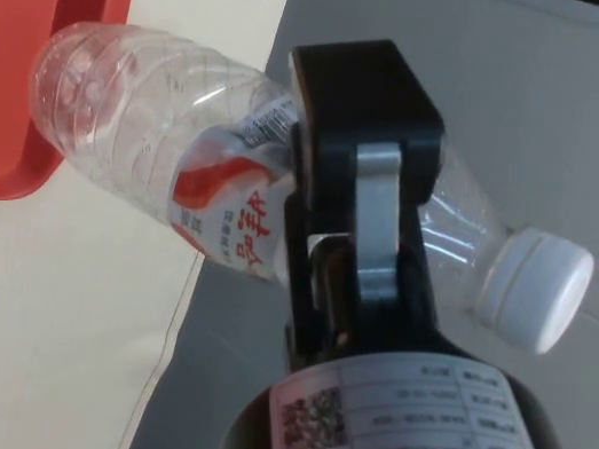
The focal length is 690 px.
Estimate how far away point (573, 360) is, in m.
1.045
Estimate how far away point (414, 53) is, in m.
1.149
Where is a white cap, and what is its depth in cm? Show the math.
Pixel: (538, 278)
Opposite edges: (508, 341), (559, 239)
Size in the image = sqrt((559 - 508)**2 + (341 - 239)**2) = 114 px
Actual size ~ 4.0 cm
Distance = focal length * actual size / size in the image = 690 * 4.0 / 114 = 24.2 cm
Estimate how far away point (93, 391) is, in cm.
68.9
